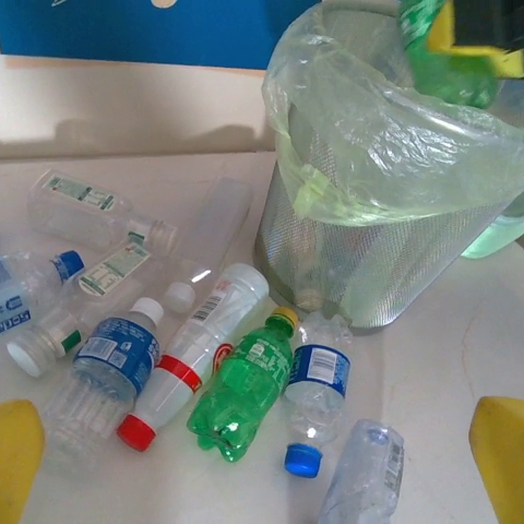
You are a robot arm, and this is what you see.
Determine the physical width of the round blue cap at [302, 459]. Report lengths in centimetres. 2.9
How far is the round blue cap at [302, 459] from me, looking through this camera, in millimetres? 361
